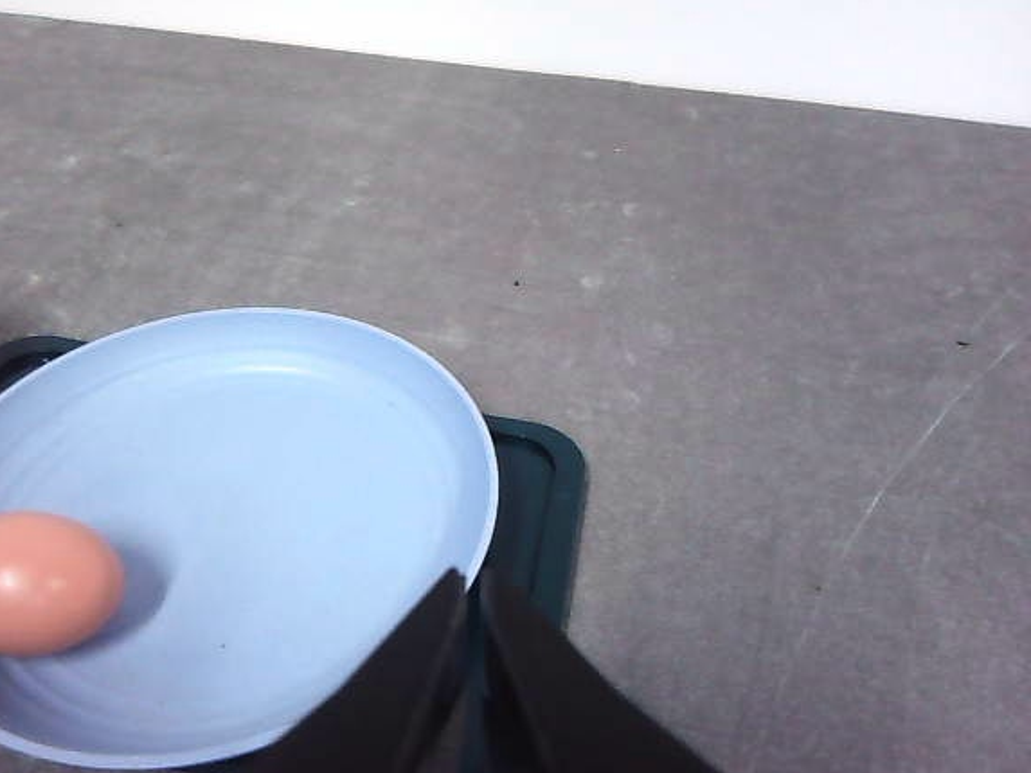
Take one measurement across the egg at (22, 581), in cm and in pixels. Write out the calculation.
Actual size ≈ 4.3 cm
Edges: (22, 513), (22, 655)
Apparent size = 655 − 513 = 142 px
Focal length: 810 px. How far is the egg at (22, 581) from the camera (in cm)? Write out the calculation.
Distance = focal length × actual size / apparent size = 810 × 4.3 / 142 = 24.5 cm
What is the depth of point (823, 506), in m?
0.33
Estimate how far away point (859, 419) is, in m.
0.36
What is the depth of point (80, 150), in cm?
51.8
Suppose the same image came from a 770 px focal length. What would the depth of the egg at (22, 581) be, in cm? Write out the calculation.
Distance = focal length × actual size / apparent size = 770 × 4.3 / 142 = 23.3 cm
